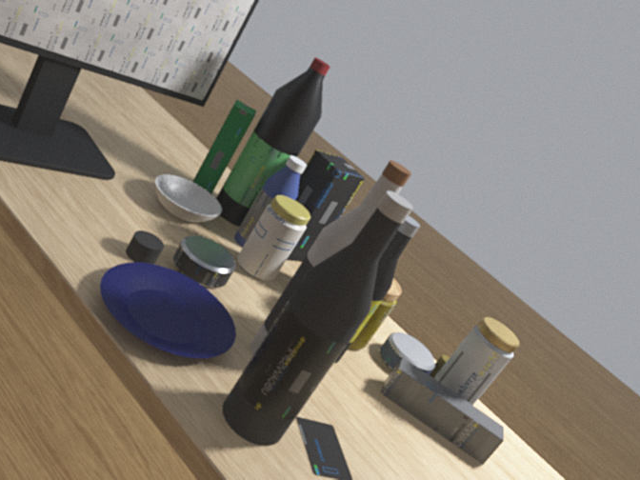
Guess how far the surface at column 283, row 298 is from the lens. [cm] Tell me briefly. Along the camera's viewing axis, the surface at column 283, row 298 is 82.5 cm out.
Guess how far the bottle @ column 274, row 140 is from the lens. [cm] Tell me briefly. The depth of the bottle @ column 274, row 140 is 109.9 cm.
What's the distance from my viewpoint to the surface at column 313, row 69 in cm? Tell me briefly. From the viewpoint of this photo, the surface at column 313, row 69 is 108.3 cm away.
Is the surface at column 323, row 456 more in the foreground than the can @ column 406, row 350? yes
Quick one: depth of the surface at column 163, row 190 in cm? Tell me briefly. The depth of the surface at column 163, row 190 is 109.1 cm.
